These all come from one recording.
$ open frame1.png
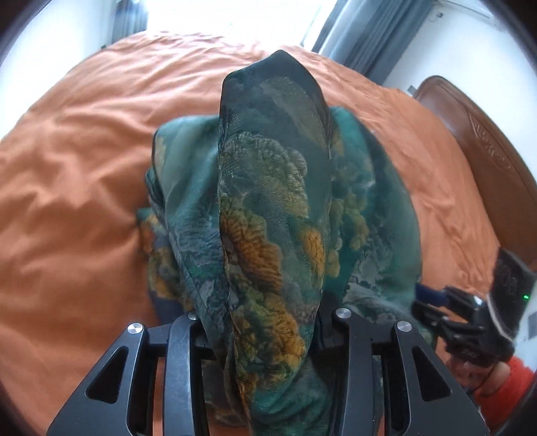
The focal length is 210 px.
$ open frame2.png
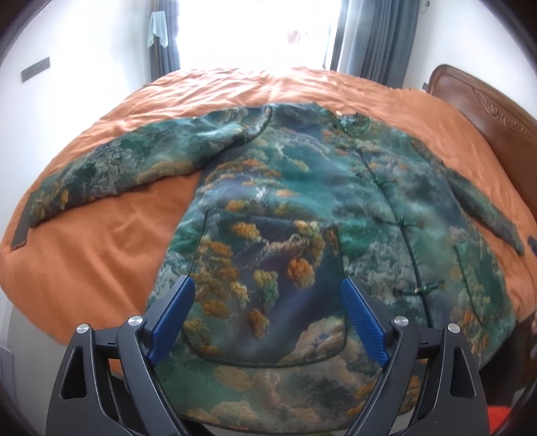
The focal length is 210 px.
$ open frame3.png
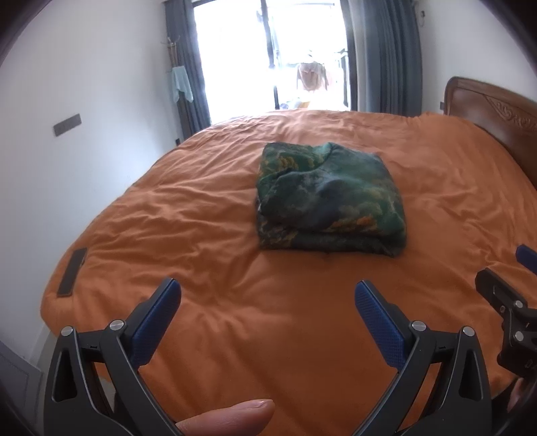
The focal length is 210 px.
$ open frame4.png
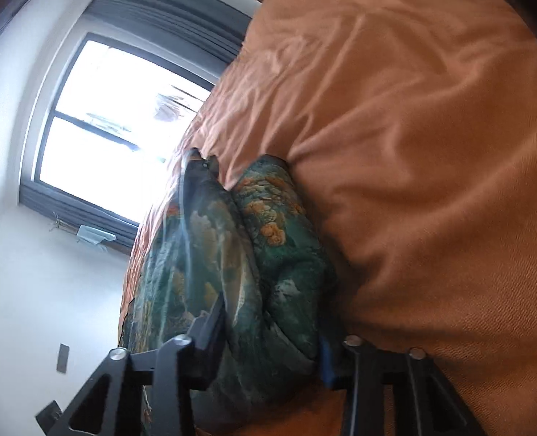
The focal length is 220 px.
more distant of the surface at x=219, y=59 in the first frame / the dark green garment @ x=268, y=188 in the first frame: the surface at x=219, y=59 in the first frame
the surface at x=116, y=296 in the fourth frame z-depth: 1.886 m
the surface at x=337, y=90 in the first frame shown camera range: 0.573 m
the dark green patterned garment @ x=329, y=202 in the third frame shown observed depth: 0.298 m
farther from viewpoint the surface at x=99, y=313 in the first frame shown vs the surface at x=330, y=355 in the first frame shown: the surface at x=99, y=313 in the first frame shown
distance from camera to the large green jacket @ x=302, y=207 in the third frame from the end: 0.235 m
